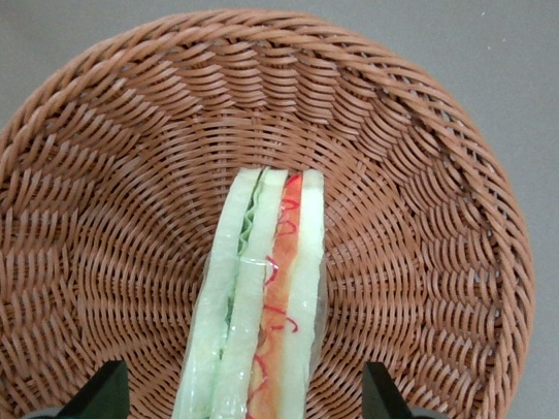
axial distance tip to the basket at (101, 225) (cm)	8.7
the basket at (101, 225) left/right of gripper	left
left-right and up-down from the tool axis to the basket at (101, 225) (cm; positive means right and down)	-9.4, -4.7
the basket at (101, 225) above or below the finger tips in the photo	above
